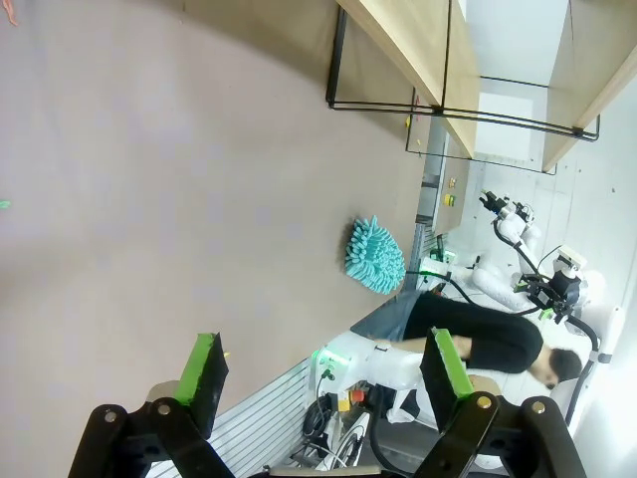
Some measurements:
estimated 3D distance, the shelves located at (428, 60) to the duster located at (373, 255): 405 mm
depth reading for the spot at pixel (240, 268): 396 mm
the spot at pixel (128, 362) vs the shelves located at (428, 60) farther: the shelves located at (428, 60)
true distance the spot at pixel (128, 362) to the spot at pixel (240, 268): 163 mm
depth at the duster located at (373, 255): 675 mm
